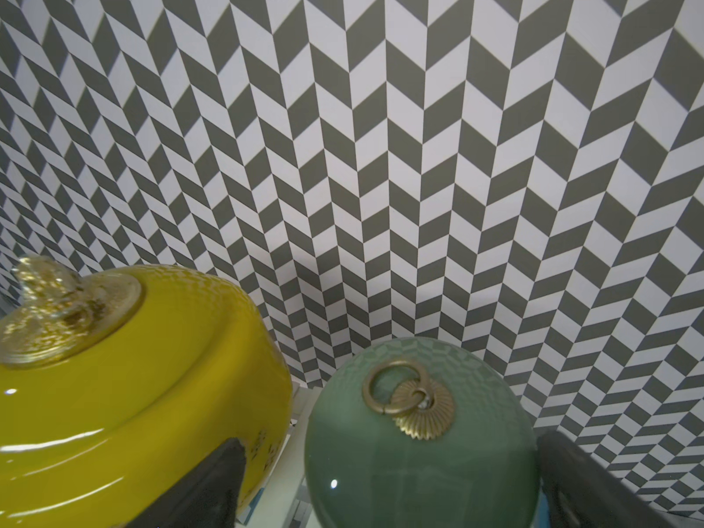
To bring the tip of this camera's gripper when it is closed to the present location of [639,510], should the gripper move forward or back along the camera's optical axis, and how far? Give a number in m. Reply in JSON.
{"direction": "back", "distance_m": 0.036}

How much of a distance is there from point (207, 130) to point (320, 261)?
131 mm

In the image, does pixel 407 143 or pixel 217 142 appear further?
pixel 217 142

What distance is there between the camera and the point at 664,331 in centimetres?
21.6

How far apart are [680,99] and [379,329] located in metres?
0.258

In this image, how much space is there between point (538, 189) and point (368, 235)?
0.415 ft

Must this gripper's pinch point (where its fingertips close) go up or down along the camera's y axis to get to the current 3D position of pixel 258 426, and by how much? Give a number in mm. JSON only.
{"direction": "down", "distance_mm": 22}

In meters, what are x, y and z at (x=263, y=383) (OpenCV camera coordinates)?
(-0.045, 0.059, 0.155)

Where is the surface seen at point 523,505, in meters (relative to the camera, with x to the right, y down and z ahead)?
(0.047, 0.061, 0.075)

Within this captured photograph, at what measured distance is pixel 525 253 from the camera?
218mm

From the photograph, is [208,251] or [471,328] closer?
[471,328]

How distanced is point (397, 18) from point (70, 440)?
230mm

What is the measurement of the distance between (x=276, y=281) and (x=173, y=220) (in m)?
0.113

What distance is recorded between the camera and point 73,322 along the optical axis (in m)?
0.117

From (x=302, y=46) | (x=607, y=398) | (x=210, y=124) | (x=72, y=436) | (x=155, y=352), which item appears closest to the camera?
(x=72, y=436)

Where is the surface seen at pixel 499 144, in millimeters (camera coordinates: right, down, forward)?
(96, -71, 187)

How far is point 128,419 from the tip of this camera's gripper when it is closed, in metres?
0.096

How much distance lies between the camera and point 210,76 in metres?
0.218

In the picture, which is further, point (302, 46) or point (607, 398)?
point (607, 398)

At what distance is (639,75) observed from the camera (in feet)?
0.494

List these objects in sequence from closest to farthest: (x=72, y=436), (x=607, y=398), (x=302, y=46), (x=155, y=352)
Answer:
(x=72, y=436) < (x=155, y=352) < (x=302, y=46) < (x=607, y=398)

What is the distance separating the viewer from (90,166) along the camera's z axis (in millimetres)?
295

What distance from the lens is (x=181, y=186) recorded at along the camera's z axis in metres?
0.278

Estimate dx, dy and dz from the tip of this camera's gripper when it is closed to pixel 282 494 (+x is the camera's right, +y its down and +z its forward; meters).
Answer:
(-0.051, 0.069, 0.076)

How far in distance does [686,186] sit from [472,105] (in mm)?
137

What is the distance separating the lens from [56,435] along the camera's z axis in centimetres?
10.3

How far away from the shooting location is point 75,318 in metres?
0.118
